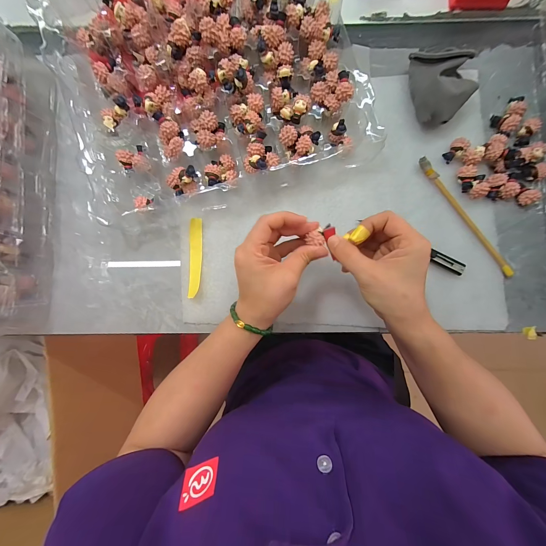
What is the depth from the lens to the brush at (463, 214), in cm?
32.2
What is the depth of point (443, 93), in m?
0.299
